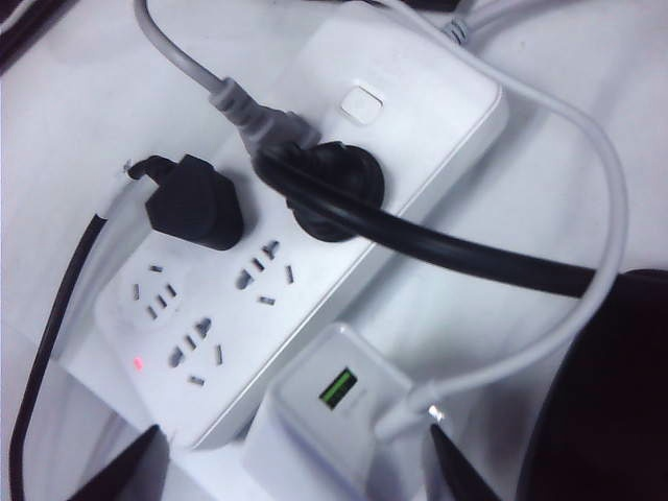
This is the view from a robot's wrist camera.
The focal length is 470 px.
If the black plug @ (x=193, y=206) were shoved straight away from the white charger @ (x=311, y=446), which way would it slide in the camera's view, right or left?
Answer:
left
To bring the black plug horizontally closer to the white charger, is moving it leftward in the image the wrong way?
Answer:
yes
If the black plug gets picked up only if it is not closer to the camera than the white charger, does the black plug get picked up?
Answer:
yes
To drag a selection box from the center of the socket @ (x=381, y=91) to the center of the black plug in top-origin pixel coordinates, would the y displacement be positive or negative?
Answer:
positive
